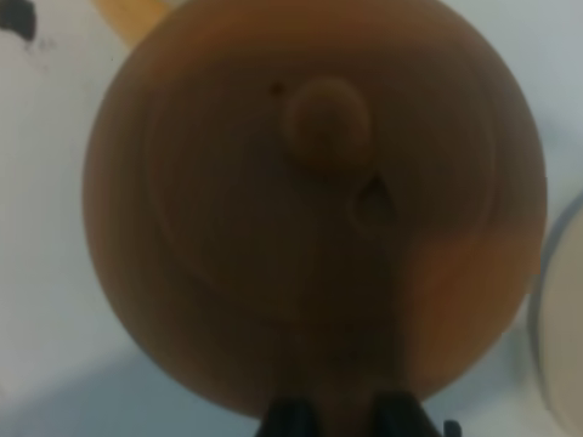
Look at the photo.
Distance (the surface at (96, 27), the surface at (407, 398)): 10.7 centimeters
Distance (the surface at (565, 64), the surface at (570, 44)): 0.7 centimeters
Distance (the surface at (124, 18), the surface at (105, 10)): 0.4 centimeters
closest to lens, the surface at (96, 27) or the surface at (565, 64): the surface at (96, 27)
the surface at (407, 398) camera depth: 11.1 centimeters
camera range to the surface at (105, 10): 16.6 centimeters
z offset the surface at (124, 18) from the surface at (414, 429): 6.7 centimeters
